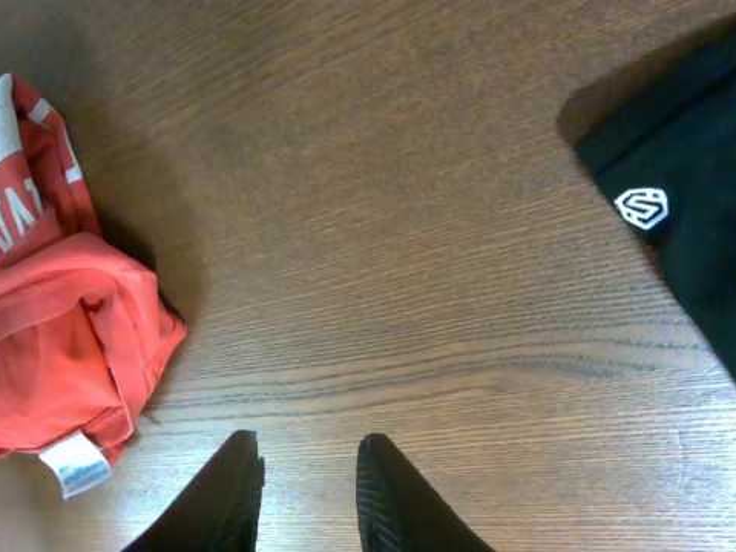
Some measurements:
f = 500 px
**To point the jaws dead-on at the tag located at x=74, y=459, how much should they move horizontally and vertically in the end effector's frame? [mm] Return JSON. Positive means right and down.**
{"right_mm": -151, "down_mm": 170}

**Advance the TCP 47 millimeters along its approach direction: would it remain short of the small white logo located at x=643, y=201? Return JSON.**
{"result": true}

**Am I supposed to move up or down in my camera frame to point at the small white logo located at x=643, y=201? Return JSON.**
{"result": "up"}

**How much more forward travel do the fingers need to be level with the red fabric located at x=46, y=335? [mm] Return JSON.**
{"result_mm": 163}

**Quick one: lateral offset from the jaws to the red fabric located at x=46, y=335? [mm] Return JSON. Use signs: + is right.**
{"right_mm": -145}

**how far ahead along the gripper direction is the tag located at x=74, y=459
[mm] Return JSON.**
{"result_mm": 168}

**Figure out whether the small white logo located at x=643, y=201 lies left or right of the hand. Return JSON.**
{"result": "right"}

